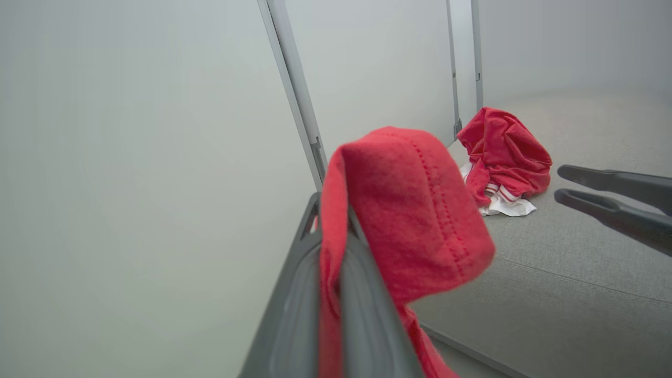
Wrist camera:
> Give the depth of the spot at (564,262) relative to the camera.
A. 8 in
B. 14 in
B. 14 in
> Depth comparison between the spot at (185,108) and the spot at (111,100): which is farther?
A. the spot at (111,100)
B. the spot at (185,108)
B. the spot at (185,108)
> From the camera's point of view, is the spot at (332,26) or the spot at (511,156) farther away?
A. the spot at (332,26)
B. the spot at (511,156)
A. the spot at (332,26)
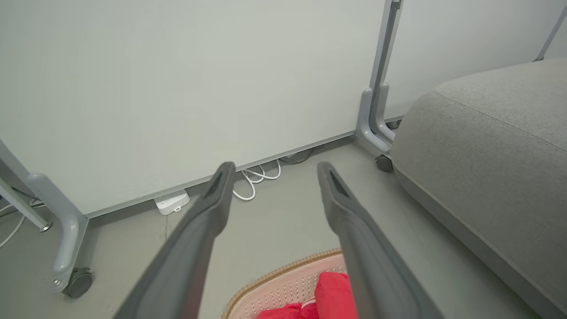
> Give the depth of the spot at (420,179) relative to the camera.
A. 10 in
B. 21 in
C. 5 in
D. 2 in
B. 21 in
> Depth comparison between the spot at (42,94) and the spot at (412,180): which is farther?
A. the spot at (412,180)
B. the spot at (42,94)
A. the spot at (412,180)
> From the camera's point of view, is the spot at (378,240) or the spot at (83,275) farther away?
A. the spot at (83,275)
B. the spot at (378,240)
A. the spot at (83,275)
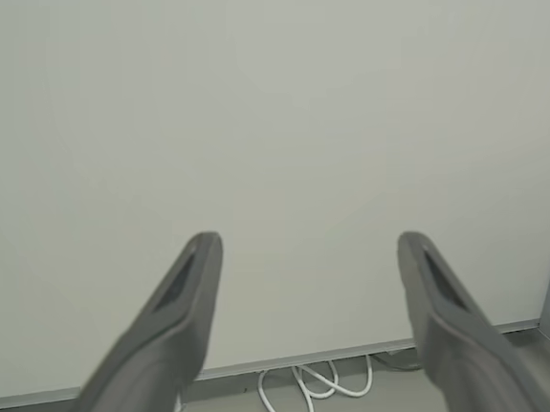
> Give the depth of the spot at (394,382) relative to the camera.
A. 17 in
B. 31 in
B. 31 in
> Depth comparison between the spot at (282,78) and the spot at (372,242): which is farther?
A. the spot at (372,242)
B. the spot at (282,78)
A. the spot at (372,242)
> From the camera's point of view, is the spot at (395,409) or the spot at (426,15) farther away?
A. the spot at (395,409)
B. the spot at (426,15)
A. the spot at (395,409)
